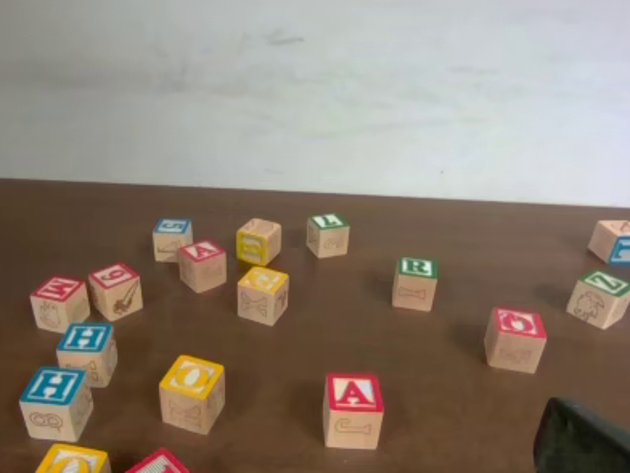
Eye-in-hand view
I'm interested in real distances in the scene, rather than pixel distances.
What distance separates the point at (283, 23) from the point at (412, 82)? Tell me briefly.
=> About 14.8 cm, straight-line.
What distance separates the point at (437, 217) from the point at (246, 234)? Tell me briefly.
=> About 22.8 cm, straight-line.
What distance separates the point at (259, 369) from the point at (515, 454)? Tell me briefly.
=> About 16.2 cm, straight-line.
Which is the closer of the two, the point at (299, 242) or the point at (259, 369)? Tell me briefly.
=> The point at (259, 369).
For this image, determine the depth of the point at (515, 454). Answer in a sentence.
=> It's 31.0 cm away.
